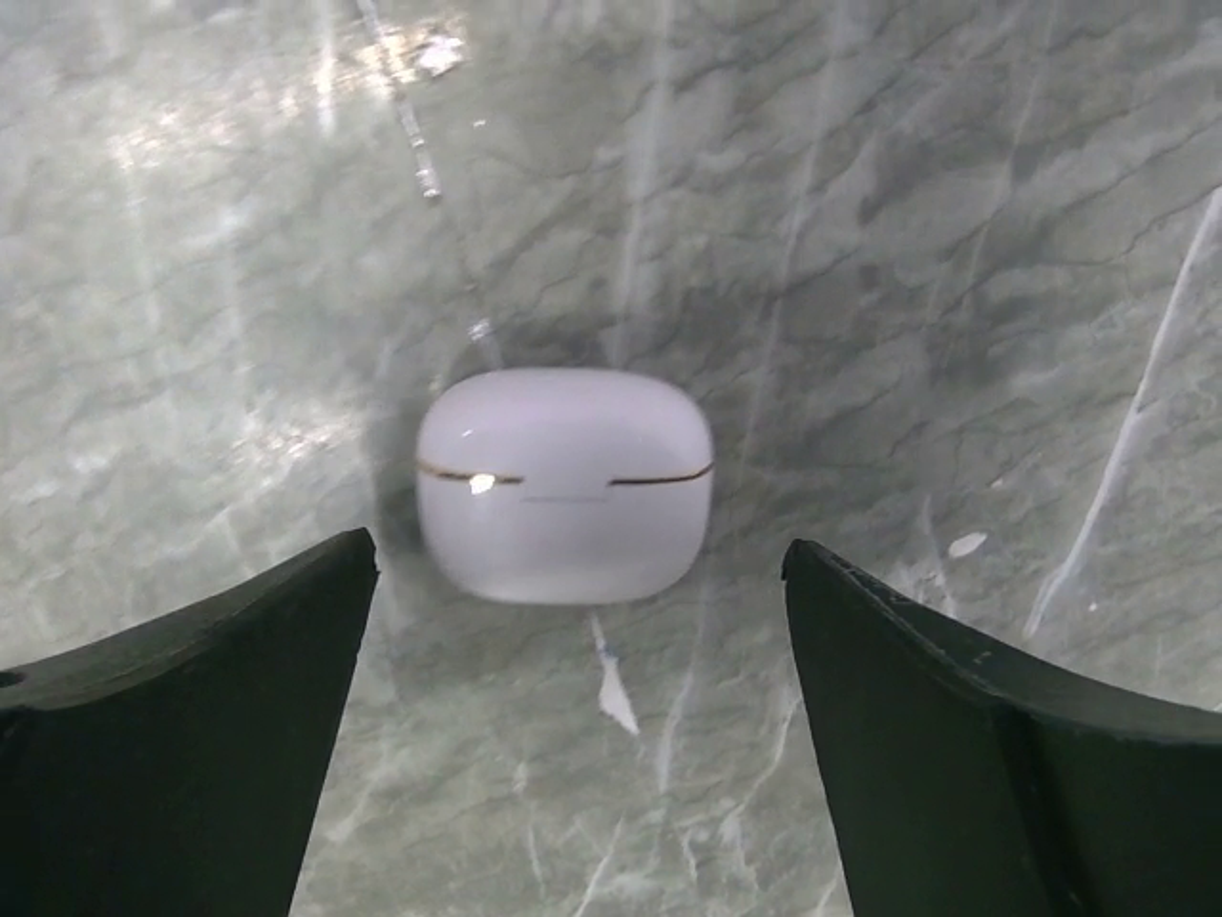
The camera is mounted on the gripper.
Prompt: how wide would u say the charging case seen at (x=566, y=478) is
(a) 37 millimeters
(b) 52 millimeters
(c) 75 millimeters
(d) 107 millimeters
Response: (b)

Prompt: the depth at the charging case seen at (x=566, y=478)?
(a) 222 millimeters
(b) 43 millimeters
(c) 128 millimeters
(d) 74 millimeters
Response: (c)

